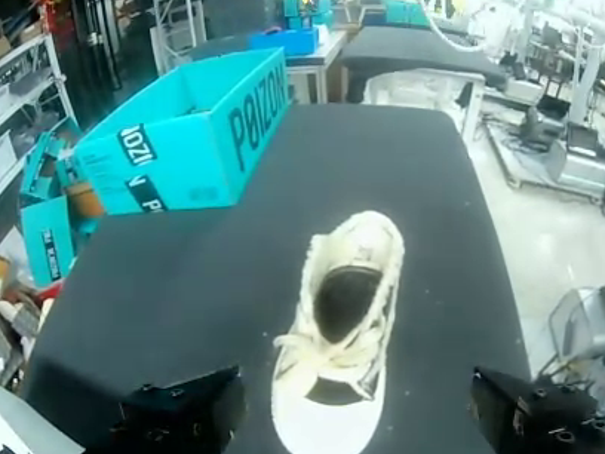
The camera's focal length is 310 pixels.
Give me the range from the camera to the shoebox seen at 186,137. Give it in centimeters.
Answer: 39.0 cm
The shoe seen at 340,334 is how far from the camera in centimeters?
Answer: 22.4 cm
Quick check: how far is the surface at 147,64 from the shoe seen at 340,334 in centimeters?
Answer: 424.2 cm
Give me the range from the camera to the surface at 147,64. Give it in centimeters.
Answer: 324.4 cm
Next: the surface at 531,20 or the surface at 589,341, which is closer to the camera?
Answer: The surface at 589,341
